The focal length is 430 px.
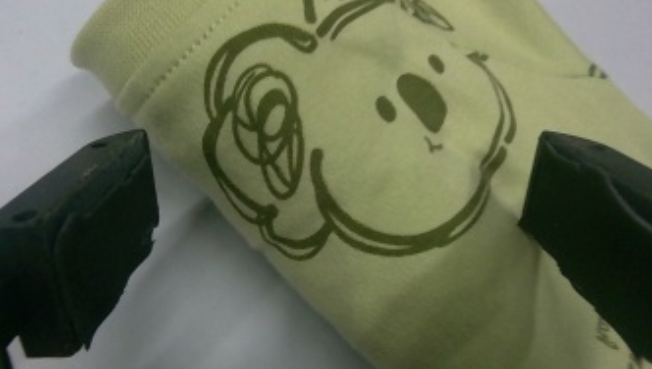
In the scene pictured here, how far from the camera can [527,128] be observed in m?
0.11

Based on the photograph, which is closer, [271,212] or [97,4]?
[271,212]

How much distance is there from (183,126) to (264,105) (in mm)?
18

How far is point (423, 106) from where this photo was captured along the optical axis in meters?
0.10

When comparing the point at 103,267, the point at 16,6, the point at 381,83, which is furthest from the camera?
the point at 16,6

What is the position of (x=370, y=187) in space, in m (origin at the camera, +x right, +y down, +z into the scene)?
(0.009, 0.001, 0.085)

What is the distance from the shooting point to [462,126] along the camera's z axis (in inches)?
3.90

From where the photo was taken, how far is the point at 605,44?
19.1cm

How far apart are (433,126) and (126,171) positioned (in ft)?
0.21

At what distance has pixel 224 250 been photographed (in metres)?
0.11

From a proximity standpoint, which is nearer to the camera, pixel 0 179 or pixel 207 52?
pixel 207 52

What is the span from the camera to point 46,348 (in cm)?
6.4

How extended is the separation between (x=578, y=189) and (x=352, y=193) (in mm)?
41

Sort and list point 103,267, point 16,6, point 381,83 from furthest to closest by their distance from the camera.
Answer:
point 16,6, point 381,83, point 103,267

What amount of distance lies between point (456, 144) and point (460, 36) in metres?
0.04

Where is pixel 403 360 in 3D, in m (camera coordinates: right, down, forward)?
(0.016, 0.035, 0.088)

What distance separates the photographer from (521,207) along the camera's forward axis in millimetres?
97

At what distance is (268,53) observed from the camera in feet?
0.28

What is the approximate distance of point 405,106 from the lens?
0.318 ft

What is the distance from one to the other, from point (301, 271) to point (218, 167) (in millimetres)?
28

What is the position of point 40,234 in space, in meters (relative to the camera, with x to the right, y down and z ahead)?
(-0.040, 0.007, 0.058)

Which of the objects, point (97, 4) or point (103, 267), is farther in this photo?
point (97, 4)
